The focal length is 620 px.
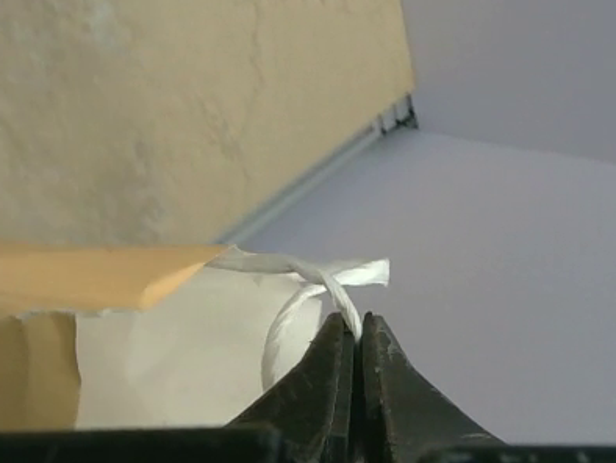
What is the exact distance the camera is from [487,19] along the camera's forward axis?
0.665 metres

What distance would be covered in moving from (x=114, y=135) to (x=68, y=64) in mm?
65

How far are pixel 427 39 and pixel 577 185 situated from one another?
0.251 m

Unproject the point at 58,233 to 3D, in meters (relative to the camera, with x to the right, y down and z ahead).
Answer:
(-0.197, 0.002, 0.507)

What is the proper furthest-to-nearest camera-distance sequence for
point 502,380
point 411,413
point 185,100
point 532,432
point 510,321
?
point 185,100 > point 510,321 > point 502,380 > point 532,432 > point 411,413

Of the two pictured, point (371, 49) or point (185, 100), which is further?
point (371, 49)

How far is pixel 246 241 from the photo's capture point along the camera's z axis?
2.226 ft

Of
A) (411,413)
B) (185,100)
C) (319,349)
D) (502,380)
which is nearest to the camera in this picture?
(411,413)

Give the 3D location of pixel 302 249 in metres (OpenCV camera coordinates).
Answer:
(-0.005, 0.020, 0.664)

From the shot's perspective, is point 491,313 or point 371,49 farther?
point 371,49

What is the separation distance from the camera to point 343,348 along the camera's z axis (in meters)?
0.118

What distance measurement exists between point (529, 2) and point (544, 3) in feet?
0.057

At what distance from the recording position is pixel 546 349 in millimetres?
470

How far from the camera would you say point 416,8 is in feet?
2.364

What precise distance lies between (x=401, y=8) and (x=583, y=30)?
0.225 m

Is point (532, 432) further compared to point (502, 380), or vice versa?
point (502, 380)

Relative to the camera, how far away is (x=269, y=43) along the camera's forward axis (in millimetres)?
611

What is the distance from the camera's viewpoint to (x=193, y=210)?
1.941 ft

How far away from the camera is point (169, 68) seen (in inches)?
21.31

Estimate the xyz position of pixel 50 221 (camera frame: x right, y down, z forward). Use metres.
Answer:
(-0.200, -0.007, 0.500)

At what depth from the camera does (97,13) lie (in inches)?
19.27

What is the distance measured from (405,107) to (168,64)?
1.198ft

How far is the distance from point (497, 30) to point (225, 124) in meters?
0.315
